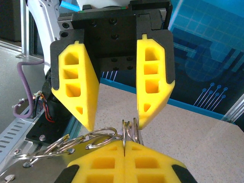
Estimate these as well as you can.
Question: Quick one: depth of point (x=75, y=84), in mm?
Answer: The camera is 105 millimetres from point (x=75, y=84).

Question: dist point (x=14, y=120) to point (x=53, y=86), in mm?
Answer: About 331 millimetres.

Question: Work out how far point (x=36, y=38) is from point (x=53, y=116). Answer in mm.
Answer: Roughly 410 millimetres in a straight line.

Question: Estimate depth: point (x=36, y=38). Answer in mm.
Answer: About 604 millimetres from the camera.

Question: How far are point (x=75, y=84) and point (x=222, y=20) from each other, in mm?
Answer: Straight line: 670 millimetres.

Question: Which object, point (x=14, y=120) or point (x=156, y=76), has more distance to the camera?
Answer: Point (x=14, y=120), it's more distant.

